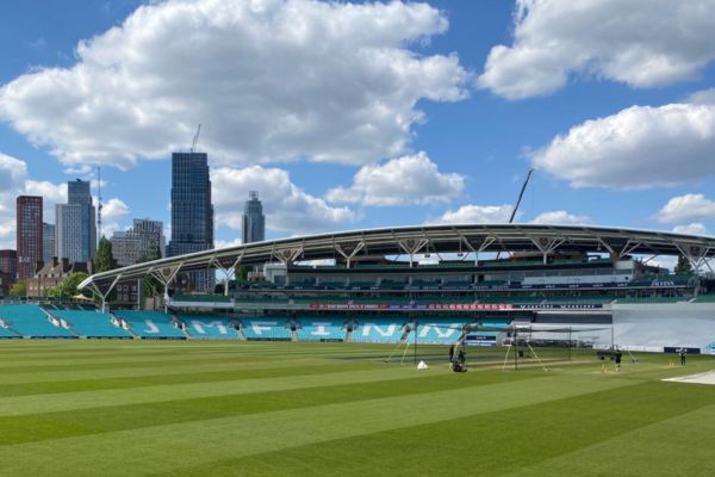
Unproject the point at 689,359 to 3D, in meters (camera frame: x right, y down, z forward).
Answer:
(30.68, 11.18, 61.03)

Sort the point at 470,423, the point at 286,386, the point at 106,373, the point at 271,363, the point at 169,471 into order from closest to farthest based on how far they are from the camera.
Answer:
the point at 169,471 → the point at 470,423 → the point at 286,386 → the point at 106,373 → the point at 271,363

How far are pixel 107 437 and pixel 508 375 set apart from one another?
26.8 meters

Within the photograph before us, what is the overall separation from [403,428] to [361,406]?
16.5ft

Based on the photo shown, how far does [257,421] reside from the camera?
19.9m

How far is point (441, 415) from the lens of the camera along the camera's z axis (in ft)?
71.6

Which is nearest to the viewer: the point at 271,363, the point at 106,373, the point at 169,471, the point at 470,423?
the point at 169,471

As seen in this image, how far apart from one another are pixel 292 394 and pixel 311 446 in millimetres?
11040

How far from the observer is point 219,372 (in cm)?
3706

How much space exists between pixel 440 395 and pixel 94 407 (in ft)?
44.3

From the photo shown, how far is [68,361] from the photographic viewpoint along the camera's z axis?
4391cm

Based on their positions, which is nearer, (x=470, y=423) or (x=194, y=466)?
(x=194, y=466)

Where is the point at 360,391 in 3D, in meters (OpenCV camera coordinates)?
(0.13, 6.65, 28.67)

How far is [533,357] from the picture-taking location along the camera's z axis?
5741 centimetres

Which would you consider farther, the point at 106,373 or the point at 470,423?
the point at 106,373

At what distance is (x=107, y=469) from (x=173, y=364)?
30819mm

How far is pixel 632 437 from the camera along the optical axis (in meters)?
18.6

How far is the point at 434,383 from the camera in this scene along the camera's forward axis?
32812mm

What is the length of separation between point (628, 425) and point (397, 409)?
24.5 feet

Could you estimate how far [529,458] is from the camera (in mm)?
15422

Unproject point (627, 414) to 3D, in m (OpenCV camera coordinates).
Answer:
(9.40, 6.12, 22.98)

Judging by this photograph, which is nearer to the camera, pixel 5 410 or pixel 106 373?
pixel 5 410

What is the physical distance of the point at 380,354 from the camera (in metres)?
59.8
